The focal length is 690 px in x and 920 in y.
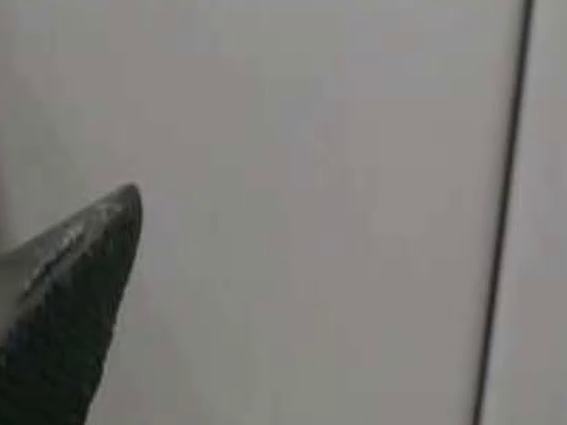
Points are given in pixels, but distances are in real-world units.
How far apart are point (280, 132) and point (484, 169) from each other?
0.176 m

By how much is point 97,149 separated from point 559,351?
447mm

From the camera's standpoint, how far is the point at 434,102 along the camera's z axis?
523 millimetres

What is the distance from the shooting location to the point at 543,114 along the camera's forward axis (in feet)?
1.592

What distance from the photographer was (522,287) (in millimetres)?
533

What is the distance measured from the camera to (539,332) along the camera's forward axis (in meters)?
0.537

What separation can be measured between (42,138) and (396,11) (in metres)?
0.382

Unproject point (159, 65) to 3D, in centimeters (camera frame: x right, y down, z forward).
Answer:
(-10.7, -9.8, 62.8)

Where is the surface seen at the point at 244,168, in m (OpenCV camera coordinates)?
(-0.033, -0.030, 0.620)

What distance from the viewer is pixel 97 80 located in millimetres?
664

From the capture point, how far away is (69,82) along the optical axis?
2.230ft

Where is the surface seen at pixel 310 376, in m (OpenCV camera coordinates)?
(0.027, 0.116, 0.657)

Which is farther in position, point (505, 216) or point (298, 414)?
point (298, 414)

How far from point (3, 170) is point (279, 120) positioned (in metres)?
0.329

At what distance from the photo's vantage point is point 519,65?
48.5 cm

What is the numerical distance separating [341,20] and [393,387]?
0.829ft

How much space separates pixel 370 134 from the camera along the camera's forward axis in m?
0.556

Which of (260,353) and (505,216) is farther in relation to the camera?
(260,353)

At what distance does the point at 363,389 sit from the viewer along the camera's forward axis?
2.082ft

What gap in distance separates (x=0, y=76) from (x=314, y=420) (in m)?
0.399
